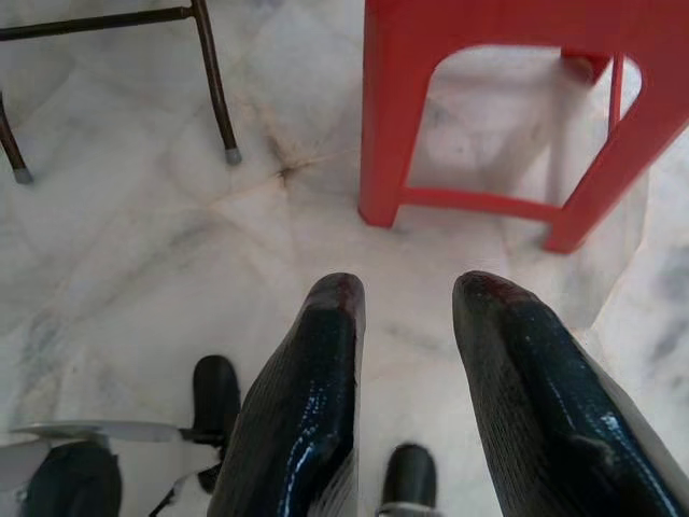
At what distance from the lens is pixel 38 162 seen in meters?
0.843

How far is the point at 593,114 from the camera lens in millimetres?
712

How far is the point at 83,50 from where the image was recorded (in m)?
0.871

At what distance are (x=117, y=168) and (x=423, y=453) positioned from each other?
0.721 metres

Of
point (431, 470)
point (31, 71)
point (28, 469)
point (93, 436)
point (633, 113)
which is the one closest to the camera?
point (28, 469)

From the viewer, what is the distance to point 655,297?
0.645 m

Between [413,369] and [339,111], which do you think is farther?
[339,111]

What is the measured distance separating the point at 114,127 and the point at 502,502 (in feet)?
3.069

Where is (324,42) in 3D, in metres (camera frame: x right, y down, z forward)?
(-0.031, -0.382, 0.790)

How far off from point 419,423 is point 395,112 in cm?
44.7

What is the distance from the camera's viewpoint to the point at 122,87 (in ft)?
2.781

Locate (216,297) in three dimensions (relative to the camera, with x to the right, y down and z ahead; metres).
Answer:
(-0.205, 0.076, 0.713)

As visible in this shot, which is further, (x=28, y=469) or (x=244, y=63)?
(x=244, y=63)

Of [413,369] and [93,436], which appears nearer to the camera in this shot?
[93,436]

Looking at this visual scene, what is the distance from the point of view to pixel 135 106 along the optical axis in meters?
0.835

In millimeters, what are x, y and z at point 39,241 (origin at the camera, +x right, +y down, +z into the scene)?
(-549, -18, 787)

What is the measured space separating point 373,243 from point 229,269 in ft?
0.790

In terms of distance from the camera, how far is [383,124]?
44.5 cm

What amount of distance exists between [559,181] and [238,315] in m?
0.562

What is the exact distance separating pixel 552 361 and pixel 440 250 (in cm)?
64.1

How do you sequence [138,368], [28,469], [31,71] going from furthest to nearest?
1. [31,71]
2. [138,368]
3. [28,469]

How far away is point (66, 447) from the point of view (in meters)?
0.294

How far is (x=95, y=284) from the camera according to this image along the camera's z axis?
2.445 feet
